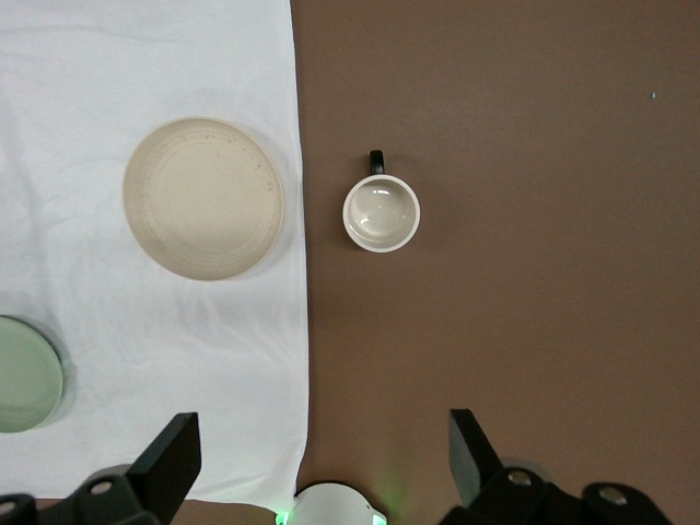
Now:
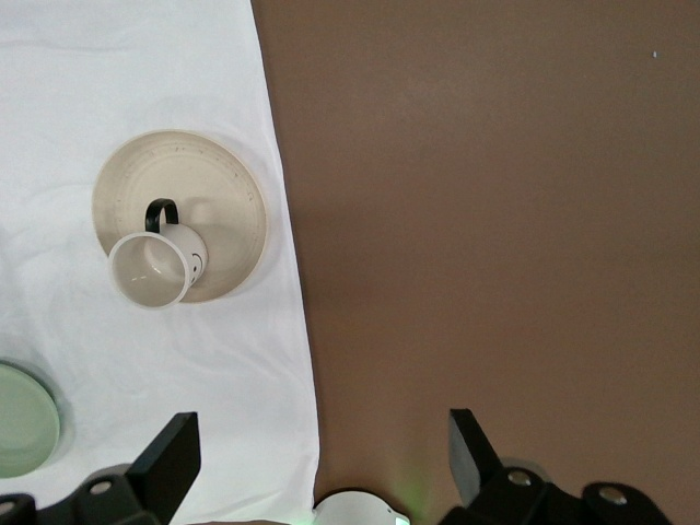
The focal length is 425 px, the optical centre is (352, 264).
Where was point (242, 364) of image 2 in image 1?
[242, 346]
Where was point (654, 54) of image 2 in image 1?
[653, 95]
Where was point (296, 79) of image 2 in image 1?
[325, 84]
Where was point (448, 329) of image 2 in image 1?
[442, 333]
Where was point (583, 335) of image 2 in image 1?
[570, 352]
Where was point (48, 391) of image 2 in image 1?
[56, 352]
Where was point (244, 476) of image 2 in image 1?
[231, 457]
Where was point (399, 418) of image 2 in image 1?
[387, 415]
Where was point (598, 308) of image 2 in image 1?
[586, 328]
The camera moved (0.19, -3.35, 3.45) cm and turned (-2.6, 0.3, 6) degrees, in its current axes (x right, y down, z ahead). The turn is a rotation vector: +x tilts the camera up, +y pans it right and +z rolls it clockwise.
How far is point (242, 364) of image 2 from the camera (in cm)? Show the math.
In image 1: (242, 346)
Lens distortion: small
Corrected for the turn = (242, 346) rotated by (2.6, -0.3, -6) degrees = (249, 337)
Shift in y = 337 - 364 = -27 px
Pixels from centre = 337 - 264 = 73 px
Depth = (focal length * move down - pixels from centre * move ahead) / shift = (425 * (-3.35) - 73 * 3.45) / (-27) = (-1423.75 - 251.85) / (-27) = -1675.6 / (-27) = 62.1 cm
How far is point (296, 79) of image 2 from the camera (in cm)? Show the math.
In image 1: (325, 84)
Lens distortion: small
Corrected for the turn = (325, 84) rotated by (2.6, -0.3, -6) degrees = (302, 65)
Shift in y = 65 - 79 = -14 px
Pixels from centre = 65 - 264 = -199 px
Depth = (focal length * move down - pixels from centre * move ahead) / shift = (425 * (-3.35) - (-199) * 3.45) / (-14) = (-1423.75 - (-686.55)) / (-14) = -737.2 / (-14) = 52.7 cm
